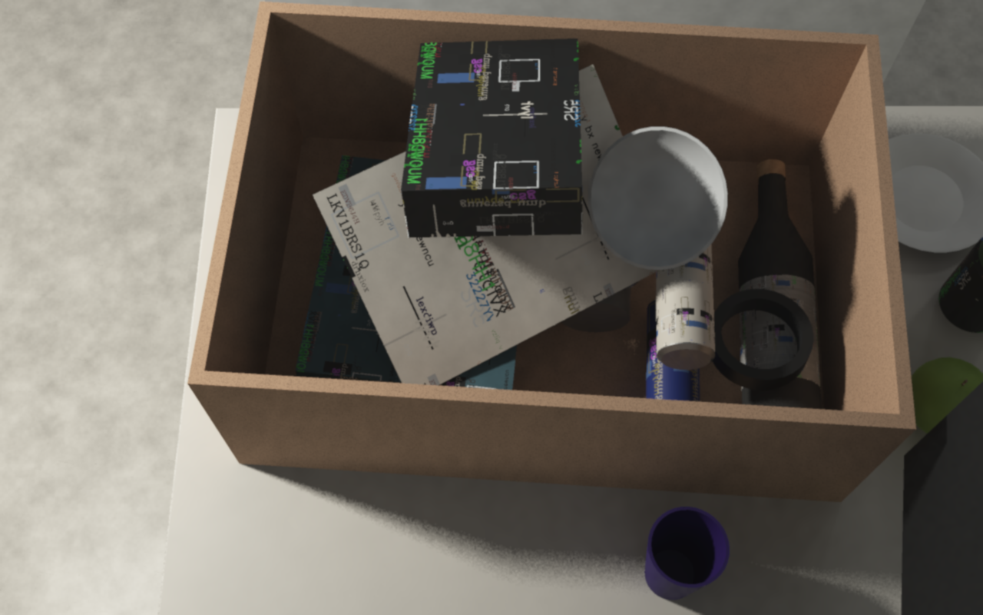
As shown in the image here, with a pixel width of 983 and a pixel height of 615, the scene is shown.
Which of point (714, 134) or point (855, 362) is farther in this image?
point (714, 134)

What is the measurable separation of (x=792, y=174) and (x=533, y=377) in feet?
1.257

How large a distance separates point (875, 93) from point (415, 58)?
449 mm

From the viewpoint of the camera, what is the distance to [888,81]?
2.421 metres

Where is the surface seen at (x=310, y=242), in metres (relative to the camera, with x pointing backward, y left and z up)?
(-1.257, 0.197, 0.071)

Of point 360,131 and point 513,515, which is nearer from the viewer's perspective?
point 513,515

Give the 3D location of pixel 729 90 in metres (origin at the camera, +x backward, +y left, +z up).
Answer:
(-1.183, -0.244, 0.223)

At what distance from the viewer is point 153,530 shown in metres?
2.012

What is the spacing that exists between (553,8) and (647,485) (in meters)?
0.846

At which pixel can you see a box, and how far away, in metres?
[494, 140], 1.020 metres

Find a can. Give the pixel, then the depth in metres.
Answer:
(686, 314), 1.052 metres

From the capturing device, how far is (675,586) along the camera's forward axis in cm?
100.2

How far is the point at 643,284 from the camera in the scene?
1.236 m

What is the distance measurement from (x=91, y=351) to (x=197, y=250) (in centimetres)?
27.8

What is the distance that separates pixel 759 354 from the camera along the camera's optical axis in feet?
3.711

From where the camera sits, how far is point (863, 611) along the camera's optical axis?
1093 mm

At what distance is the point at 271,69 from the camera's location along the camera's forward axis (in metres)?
1.137

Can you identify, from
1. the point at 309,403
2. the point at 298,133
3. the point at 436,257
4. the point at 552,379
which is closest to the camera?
the point at 309,403

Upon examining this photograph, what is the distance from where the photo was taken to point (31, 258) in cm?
223.7
